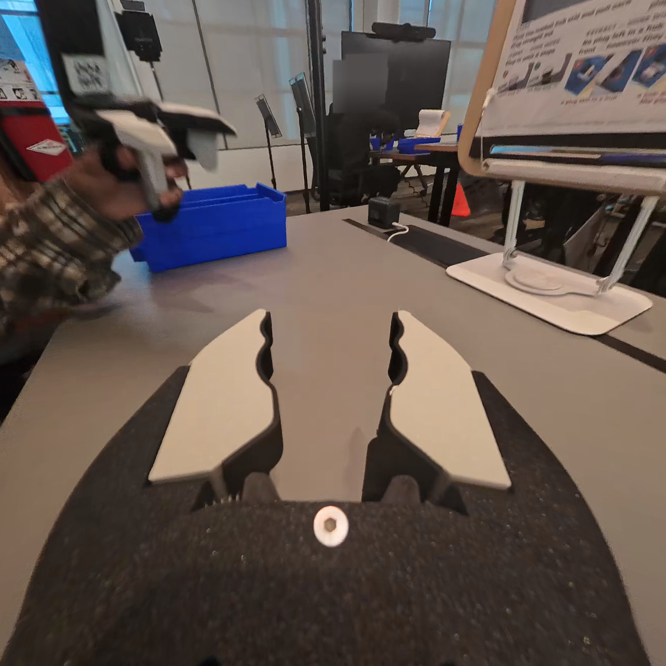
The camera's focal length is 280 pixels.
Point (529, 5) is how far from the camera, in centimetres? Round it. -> 32
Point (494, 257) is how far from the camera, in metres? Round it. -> 0.51
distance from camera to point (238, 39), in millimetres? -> 3890
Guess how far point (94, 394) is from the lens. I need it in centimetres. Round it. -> 28
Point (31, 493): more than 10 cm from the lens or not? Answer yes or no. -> Yes
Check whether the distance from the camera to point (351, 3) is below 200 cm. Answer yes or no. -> No
